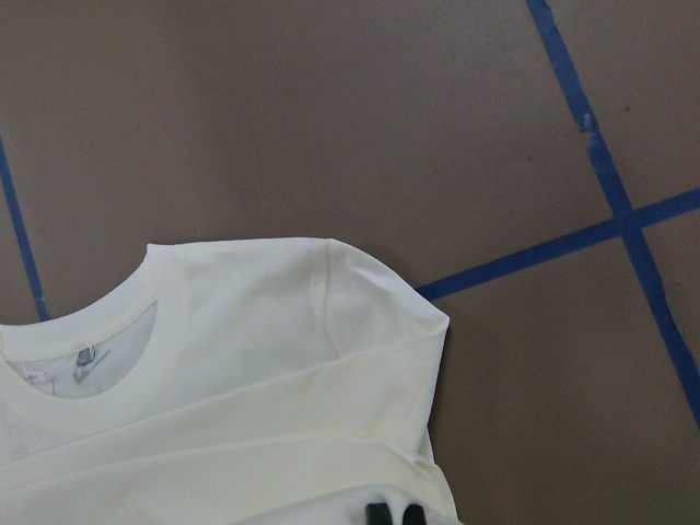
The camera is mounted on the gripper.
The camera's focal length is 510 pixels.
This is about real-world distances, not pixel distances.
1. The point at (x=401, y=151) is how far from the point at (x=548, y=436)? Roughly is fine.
18 cm.
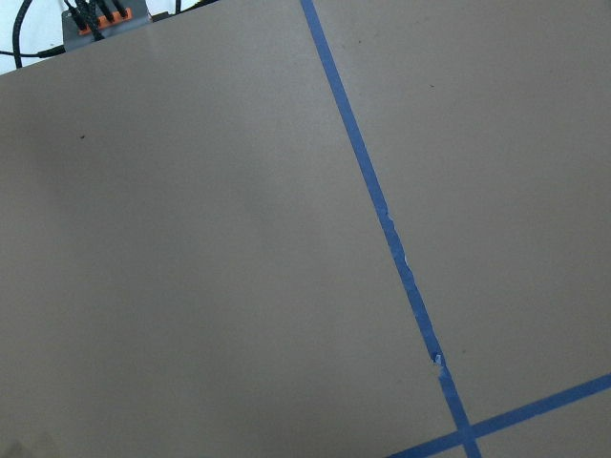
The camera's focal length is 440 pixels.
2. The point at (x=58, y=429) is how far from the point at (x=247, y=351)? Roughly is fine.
16 cm.
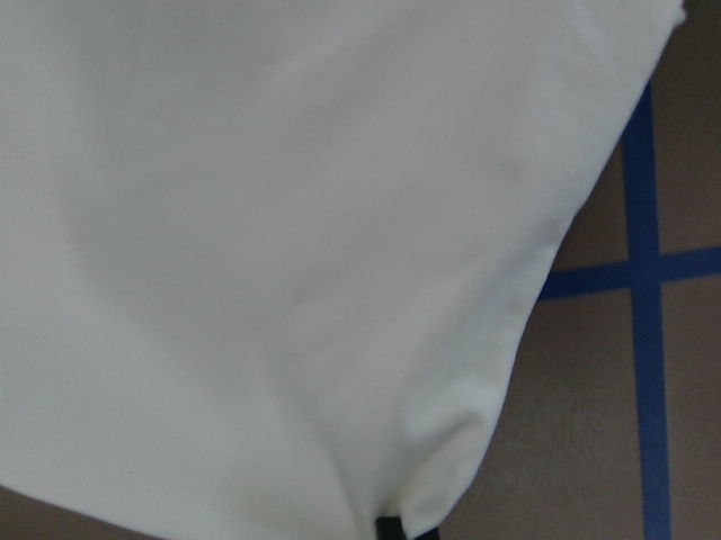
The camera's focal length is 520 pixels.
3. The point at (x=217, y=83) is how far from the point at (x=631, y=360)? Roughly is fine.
17 cm.
